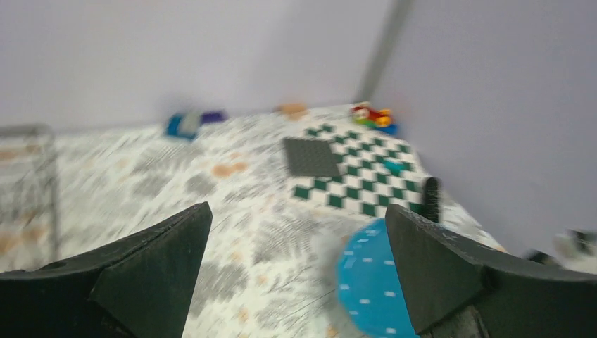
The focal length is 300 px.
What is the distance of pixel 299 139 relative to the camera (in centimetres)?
76.4

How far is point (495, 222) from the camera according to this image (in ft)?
2.253

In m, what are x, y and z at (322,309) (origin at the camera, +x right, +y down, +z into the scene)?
(0.035, 0.216, 0.474)

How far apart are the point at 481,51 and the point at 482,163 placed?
24.6 cm

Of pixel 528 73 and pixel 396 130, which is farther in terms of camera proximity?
pixel 396 130

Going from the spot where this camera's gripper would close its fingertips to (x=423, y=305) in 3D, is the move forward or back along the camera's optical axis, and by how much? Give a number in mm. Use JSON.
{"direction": "back", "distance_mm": 46}

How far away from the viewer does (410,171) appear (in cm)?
77.9

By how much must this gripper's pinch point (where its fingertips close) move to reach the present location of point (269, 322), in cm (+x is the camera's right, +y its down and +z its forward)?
(-4.2, 20.2, 29.4)

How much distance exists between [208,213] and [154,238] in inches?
2.10

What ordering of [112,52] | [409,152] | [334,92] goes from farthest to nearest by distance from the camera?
[334,92]
[409,152]
[112,52]

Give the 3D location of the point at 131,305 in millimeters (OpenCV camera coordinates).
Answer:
(-46, 36, 81)

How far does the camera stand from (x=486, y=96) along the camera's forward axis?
661 mm

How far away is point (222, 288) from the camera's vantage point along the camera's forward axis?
0.464 metres

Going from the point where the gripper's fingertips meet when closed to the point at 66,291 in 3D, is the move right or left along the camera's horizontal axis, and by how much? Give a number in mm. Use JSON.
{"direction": "left", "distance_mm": 44}

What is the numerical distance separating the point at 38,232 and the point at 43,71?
11.05 inches

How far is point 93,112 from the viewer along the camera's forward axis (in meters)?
0.615

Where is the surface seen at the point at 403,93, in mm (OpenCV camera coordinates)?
(289, -220, 841)

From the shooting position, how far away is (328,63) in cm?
82.2

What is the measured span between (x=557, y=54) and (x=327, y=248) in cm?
54.7

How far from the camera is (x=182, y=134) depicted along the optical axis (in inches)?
26.27

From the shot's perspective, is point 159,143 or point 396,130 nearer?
point 159,143

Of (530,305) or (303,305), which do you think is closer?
(530,305)

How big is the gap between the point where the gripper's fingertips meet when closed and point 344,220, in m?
0.482

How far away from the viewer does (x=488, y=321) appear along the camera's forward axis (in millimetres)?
68

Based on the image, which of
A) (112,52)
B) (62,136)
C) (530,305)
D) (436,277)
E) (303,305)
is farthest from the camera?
(62,136)

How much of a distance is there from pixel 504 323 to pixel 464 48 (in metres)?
0.763

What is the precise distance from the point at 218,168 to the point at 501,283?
24.28 inches
